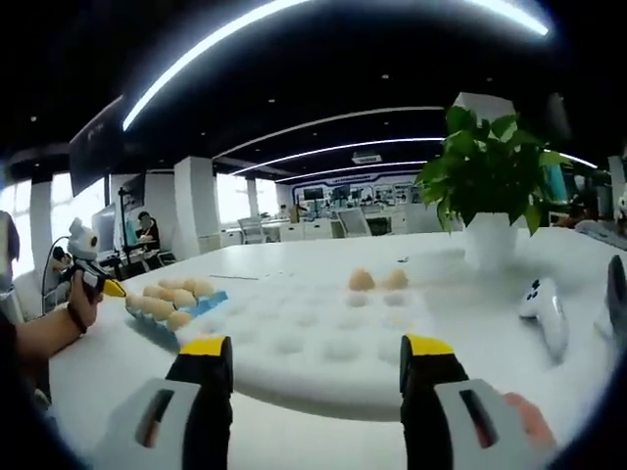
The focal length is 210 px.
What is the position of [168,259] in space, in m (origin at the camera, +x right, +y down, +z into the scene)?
(-1.997, 0.221, 2.274)

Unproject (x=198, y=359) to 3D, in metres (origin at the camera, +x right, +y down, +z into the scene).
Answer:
(-0.058, 0.057, 0.077)

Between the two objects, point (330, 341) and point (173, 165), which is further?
point (173, 165)

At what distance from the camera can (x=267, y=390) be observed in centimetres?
15.4

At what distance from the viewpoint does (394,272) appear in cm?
29.0

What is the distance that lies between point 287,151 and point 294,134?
0.863m

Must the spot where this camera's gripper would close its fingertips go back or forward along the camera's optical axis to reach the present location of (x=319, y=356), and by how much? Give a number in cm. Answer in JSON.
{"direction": "forward", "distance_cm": 4.3}

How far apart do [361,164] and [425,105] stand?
2.520 metres

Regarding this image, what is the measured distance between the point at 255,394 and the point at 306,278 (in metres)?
0.338

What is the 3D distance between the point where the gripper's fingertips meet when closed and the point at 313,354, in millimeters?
68

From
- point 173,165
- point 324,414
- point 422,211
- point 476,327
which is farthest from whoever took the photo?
point 173,165

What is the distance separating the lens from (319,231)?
2800mm

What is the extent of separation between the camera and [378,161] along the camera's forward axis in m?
4.946

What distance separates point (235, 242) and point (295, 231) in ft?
3.844

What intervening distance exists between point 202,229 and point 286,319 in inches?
177.57

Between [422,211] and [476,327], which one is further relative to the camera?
[422,211]

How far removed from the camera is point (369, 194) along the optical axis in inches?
202.22

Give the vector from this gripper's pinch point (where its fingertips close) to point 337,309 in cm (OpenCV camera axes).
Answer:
(1.5, 2.9, 12.4)

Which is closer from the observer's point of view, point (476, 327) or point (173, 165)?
point (476, 327)

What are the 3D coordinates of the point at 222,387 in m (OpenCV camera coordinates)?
(-0.042, 0.064, 0.068)

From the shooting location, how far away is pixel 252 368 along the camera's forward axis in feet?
0.545

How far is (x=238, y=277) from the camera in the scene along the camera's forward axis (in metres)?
0.541

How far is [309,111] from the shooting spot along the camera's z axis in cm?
309.9

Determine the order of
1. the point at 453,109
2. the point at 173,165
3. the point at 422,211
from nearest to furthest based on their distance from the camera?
the point at 453,109 < the point at 422,211 < the point at 173,165

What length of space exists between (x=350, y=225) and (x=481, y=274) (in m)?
2.004

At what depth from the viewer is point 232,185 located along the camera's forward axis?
5354 millimetres

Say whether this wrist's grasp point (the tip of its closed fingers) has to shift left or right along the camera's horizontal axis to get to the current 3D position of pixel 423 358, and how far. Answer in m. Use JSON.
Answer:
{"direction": "right", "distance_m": 0.039}
